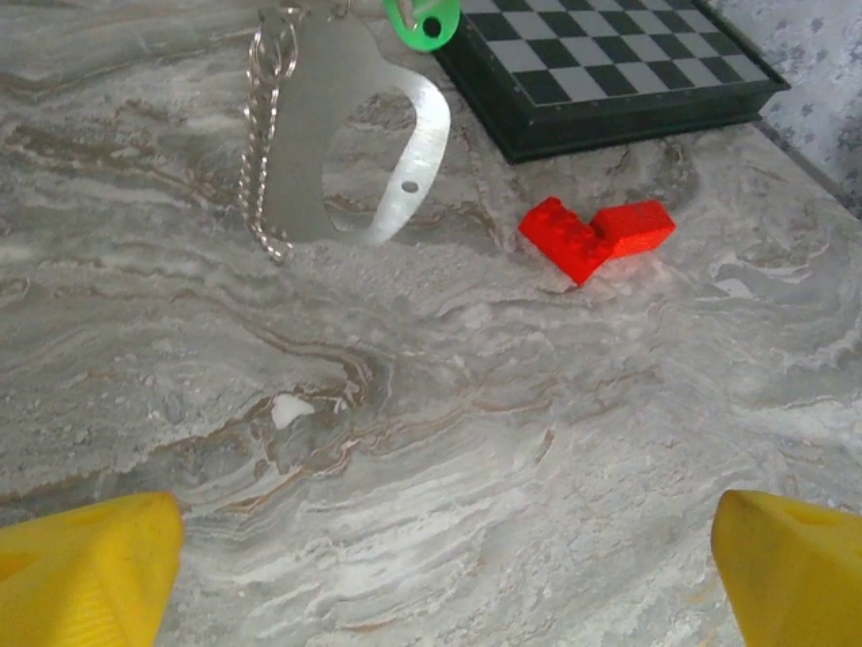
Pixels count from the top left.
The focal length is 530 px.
Is the small red block @ 636,228 too wide to be grasped by fingers that can open only to 2 cm?
Yep
Using the small red block @ 636,228 as the origin, is the tiny bright green plastic key up or down along the image's vertical axis?
Up
Imagine someone sliding the chessboard @ 560,77 over to the tiny bright green plastic key. Right or left, in the image?
Left
i want the small red block @ 636,228 where the chessboard @ 560,77 is. how far left/right, up/down and forward/back in camera terms? (in centimetres)
Left: 4.2 cm, up: 13.6 cm, forward: 5.4 cm
Look at the chessboard @ 560,77. Is the tiny bright green plastic key farther from the camera than that, or closer?
Closer
